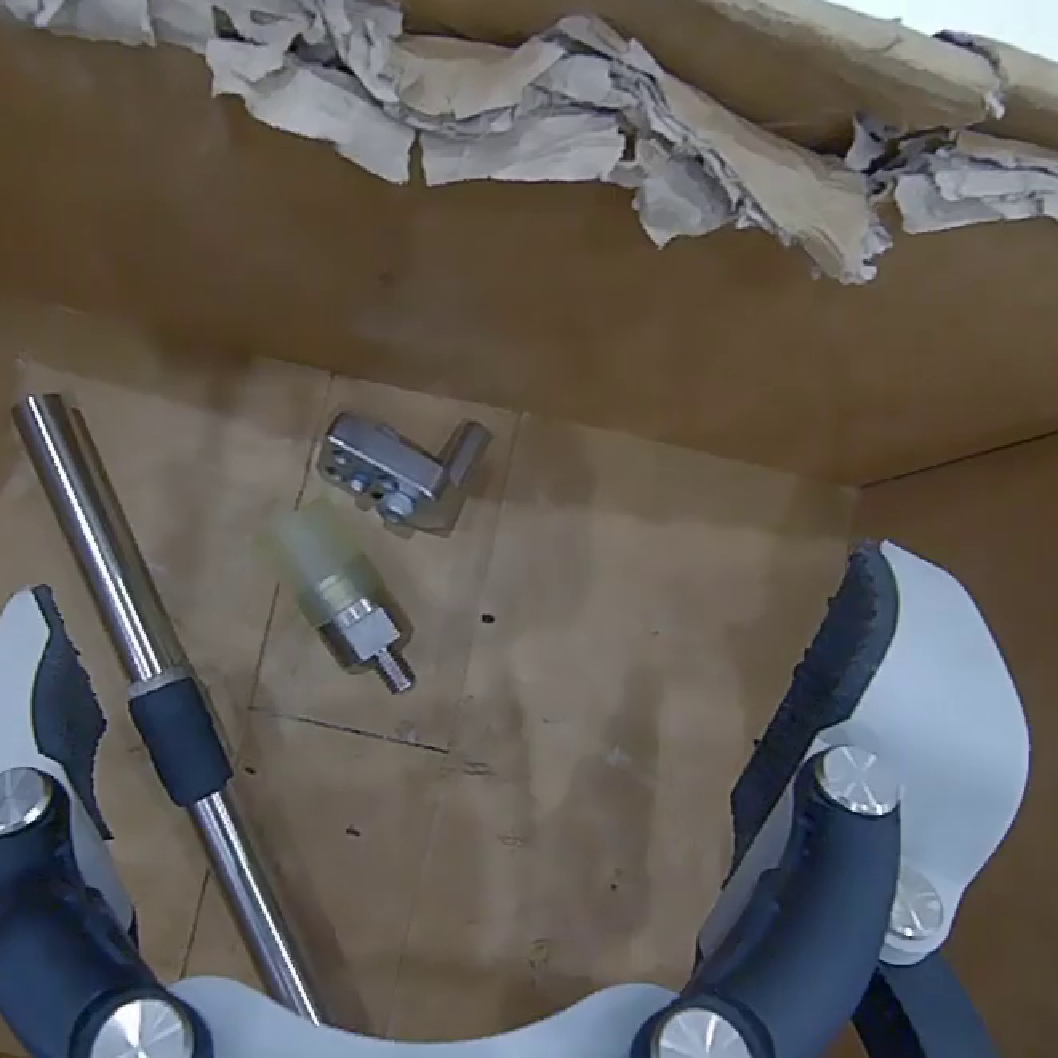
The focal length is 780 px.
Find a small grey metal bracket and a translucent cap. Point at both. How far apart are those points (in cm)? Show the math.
Small grey metal bracket: at (402, 477), depth: about 22.1 cm
Translucent cap: at (343, 596), depth: about 21.8 cm
Difference in the image plane: about 3.7 cm
Depth difference = 22.1 - 21.8 = 0.3 cm
Distance = sqrt(difference in the image plane^2 + depth difference^2) = sqrt(3.7^2 + 0.3^2) = 3.7 cm
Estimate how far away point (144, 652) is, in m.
0.216
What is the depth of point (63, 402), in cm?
22.8
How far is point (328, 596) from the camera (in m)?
0.219
